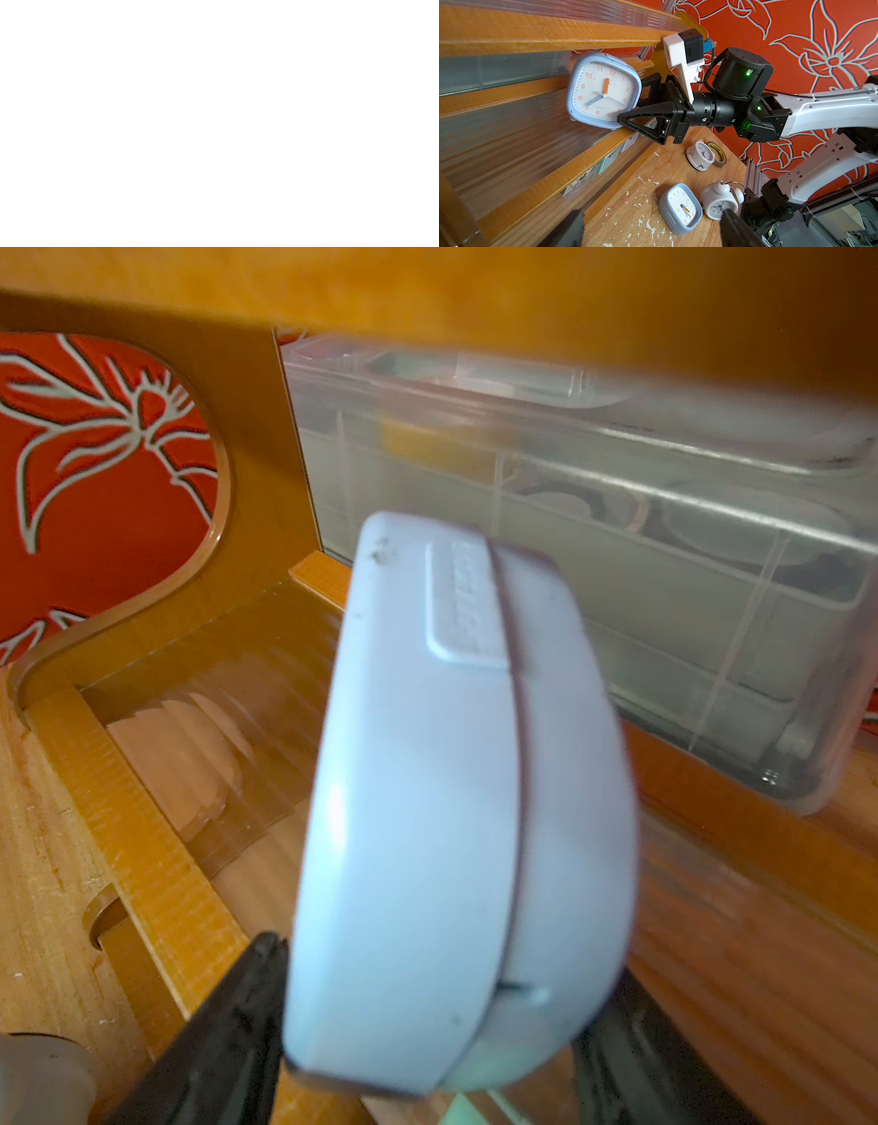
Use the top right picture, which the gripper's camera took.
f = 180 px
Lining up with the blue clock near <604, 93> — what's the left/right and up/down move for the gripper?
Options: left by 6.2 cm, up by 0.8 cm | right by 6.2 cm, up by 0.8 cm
left by 6.2 cm, up by 0.8 cm
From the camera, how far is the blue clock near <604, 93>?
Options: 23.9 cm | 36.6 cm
23.9 cm
